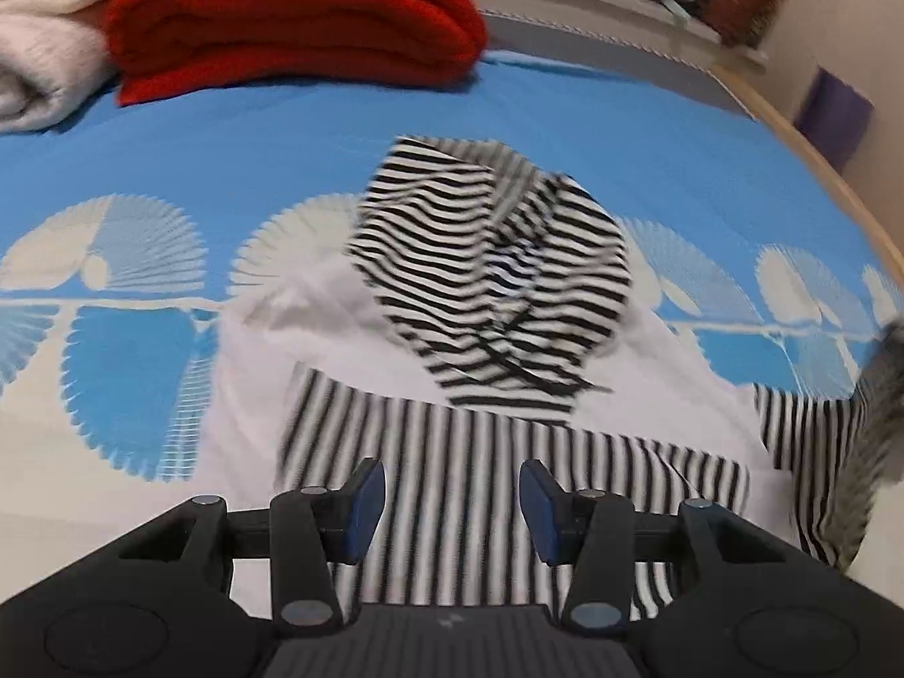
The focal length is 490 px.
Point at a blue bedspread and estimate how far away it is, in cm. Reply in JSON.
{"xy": [91, 245], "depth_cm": 39.8}
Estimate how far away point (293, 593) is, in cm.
6.5
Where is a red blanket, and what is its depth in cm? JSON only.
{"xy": [245, 0], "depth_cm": 47.7}
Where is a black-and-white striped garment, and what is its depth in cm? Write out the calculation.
Position in the image: (492, 262)
Edges: (357, 218), (609, 336)
Size in pixels = √((609 - 357)² + (336 - 218)²) = 278 px
Actual size ≈ 25.2 cm
Distance from the camera = focal length × actual size / size in pixels = 490 × 25.2 / 278 = 44.4 cm
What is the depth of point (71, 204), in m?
0.425
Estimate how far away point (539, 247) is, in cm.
45.0
